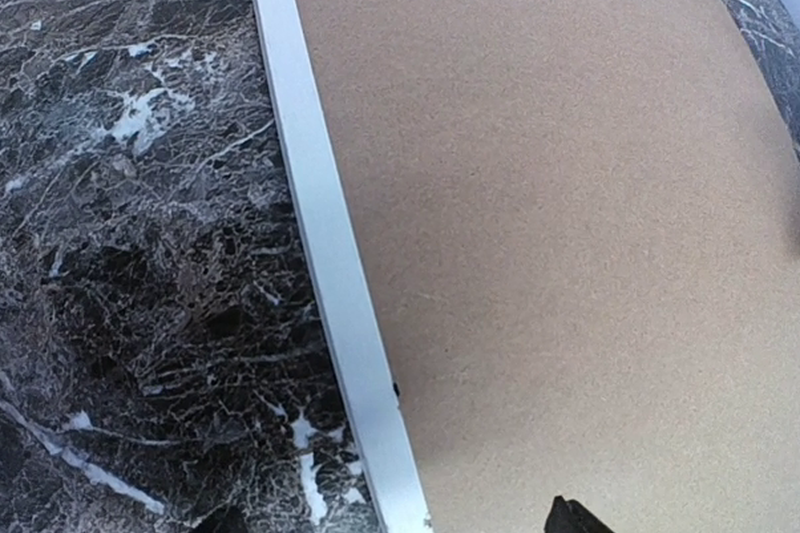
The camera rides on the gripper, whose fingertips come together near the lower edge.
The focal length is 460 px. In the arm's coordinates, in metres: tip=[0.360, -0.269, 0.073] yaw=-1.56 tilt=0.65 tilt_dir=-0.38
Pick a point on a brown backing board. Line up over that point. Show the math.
Brown backing board: pixel (594, 262)
Spot straight below the gripper: (349, 476)
Offset right in the image ≈ 0.102 m
Offset up in the image ≈ 0.078 m
Image right, in the arm's axes = (cos(yaw), sin(yaw)) = (cos(-1.56), sin(-1.56)) = (0.011, -1.000)
Image up, in the arm's axes = (-sin(yaw), cos(yaw)) = (1.000, 0.011)
Move = offset right · image right + offset up · image up = 0.102 · (0.011, -1.000) + 0.078 · (1.000, 0.011) = (0.079, -0.101) m
Target = tip + move = (0.360, -0.269) + (0.079, -0.101) = (0.439, -0.370) m
Distance to move = √(0.079² + (-0.101)²) = 0.128 m
Lined up before the move (within 0.02 m)? 0.128 ≥ 0.02, so no
